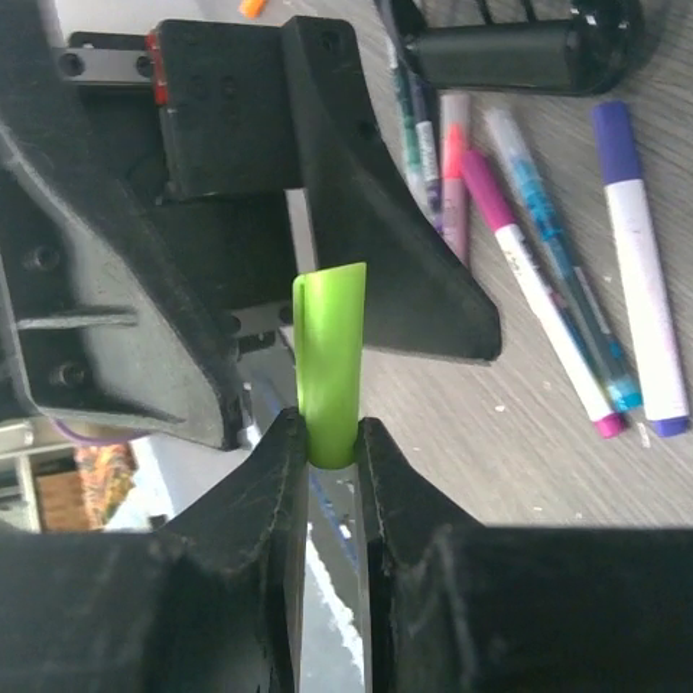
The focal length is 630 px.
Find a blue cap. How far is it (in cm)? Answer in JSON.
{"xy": [609, 114], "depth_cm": 22.4}
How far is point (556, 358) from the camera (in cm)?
26.9
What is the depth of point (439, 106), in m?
0.317
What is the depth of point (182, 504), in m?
0.843
